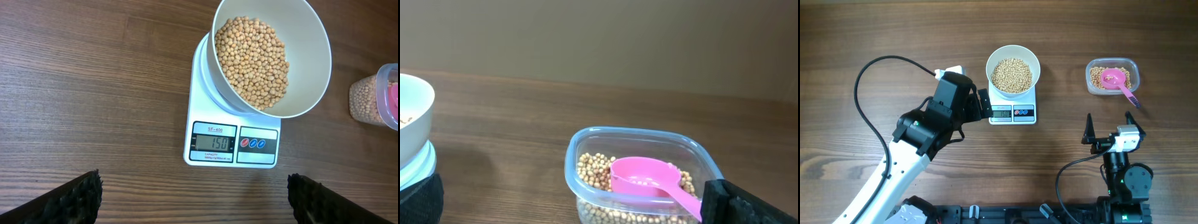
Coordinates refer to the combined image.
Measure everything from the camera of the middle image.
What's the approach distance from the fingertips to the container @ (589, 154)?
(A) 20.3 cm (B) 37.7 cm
A
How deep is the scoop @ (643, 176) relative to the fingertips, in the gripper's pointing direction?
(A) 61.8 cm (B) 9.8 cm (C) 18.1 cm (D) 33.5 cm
C
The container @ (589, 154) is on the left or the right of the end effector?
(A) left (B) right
B
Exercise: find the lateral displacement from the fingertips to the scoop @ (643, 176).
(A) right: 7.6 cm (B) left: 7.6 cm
A
